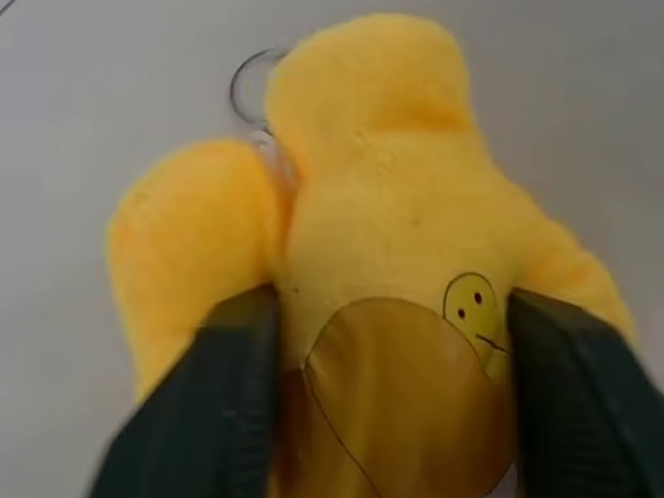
1. What's the depth to point (292, 453)?
The range from the camera to point (292, 453) is 8.6 centimetres.
2. How far does the camera sit from point (281, 199)?
In this image, the depth of point (281, 199) is roughly 10.4 centimetres.
3. Depth of point (423, 316) from the viewer?
Point (423, 316) has a depth from the camera of 8.5 centimetres.
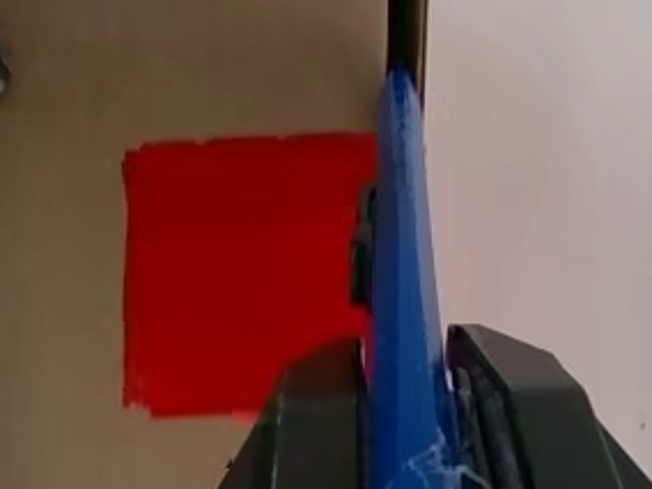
4. What's the depth to point (228, 21)?
The range from the camera to point (228, 21) is 16.1 centimetres.
5. How far does the camera sit from point (143, 370)?
In this image, the depth of point (143, 370) is roughly 15.0 centimetres.
6. Depth of point (230, 177) from the viewer?
Point (230, 177) has a depth from the camera of 15.3 centimetres.
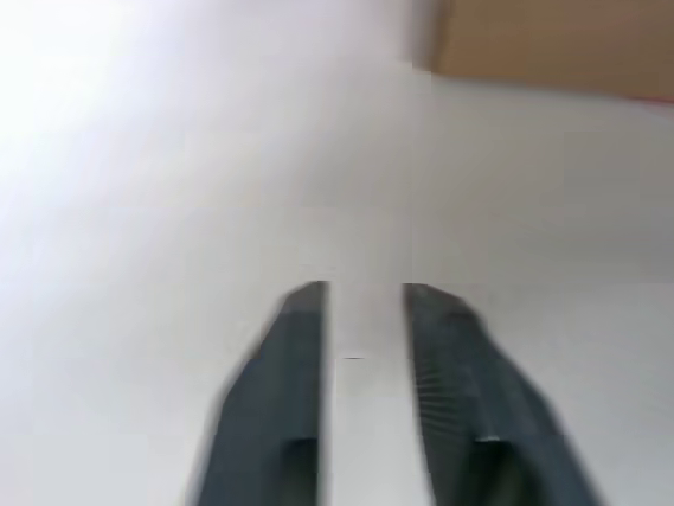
7. What's the depth to point (269, 354)?
The range from the camera to point (269, 354) is 6.9 centimetres.
8. How far does the camera sit from point (231, 386)?
In this image, the depth of point (231, 386) is roughly 6.6 centimetres.
9. Depth of point (223, 414) from the viewer?
Point (223, 414) has a depth from the camera of 6.3 centimetres.
